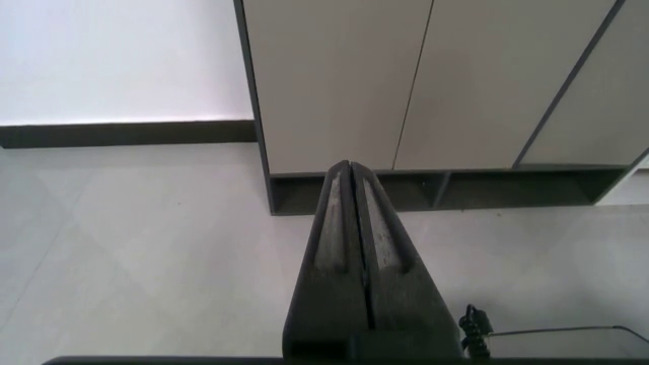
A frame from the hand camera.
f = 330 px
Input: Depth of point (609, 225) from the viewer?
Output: 60.0 cm
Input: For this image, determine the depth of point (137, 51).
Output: 56.5 cm
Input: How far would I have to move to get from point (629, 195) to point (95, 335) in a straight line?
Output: 93.8 cm
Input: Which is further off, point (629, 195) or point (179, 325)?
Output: Point (629, 195)
